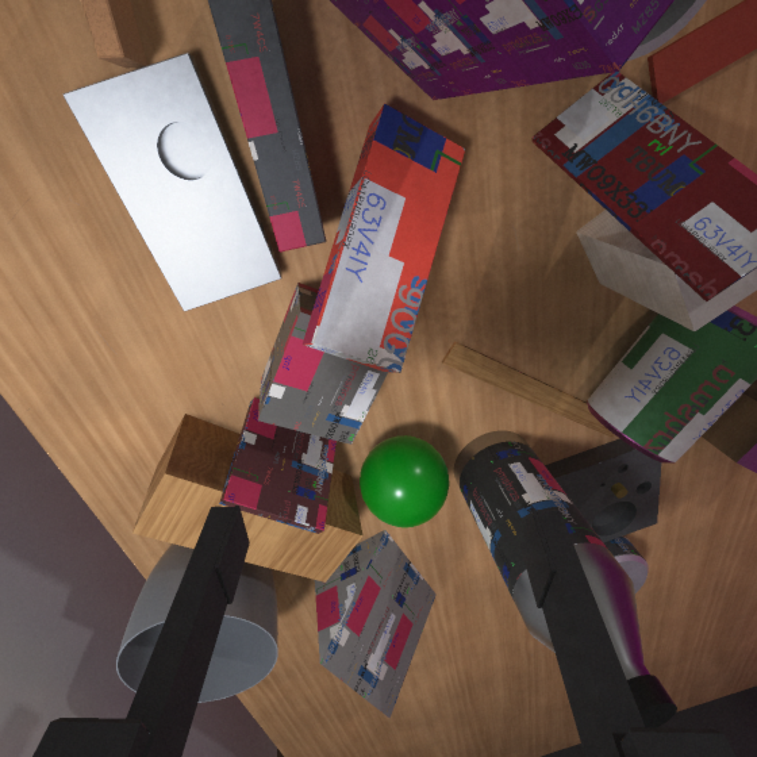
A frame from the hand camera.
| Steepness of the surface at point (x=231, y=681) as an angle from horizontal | 90 degrees |
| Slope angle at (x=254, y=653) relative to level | 88 degrees |
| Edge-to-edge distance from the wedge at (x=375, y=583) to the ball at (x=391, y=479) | 6.1 centimeters |
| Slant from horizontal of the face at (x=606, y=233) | 90 degrees |
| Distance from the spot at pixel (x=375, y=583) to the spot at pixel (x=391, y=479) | 14.2 centimeters |
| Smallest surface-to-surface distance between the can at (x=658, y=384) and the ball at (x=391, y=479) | 11.8 centimeters |
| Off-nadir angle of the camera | 31 degrees |
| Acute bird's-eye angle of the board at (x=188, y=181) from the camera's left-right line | 74 degrees |
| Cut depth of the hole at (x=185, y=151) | 0.7 centimeters |
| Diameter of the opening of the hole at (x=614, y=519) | 4.6 centimeters |
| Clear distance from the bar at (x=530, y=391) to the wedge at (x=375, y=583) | 16.7 centimeters |
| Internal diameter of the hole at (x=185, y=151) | 2.6 centimeters |
